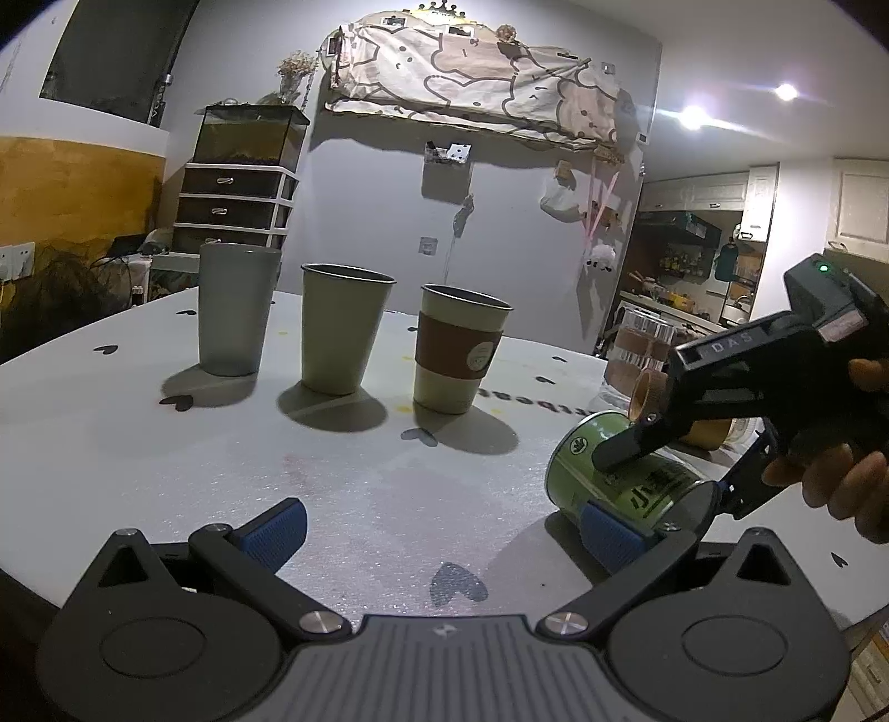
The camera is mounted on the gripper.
Q: Which is nearer to the camera, would you say: the brown sleeve or the green cup near [622, 472]?
A: The green cup.
Q: How much distance separates the camera from the grey plastic tumbler?
A: 0.314 metres.
Q: open gripper how much for the brown sleeve?
A: 0.044 metres.
Q: What's the minimum gripper opening that fits around the plain beige metal cup near [344, 327]?
A: 0.065 metres.
Q: Who's farther from the camera here, the plain beige metal cup near [344, 327] or the white desk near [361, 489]?
A: The plain beige metal cup.
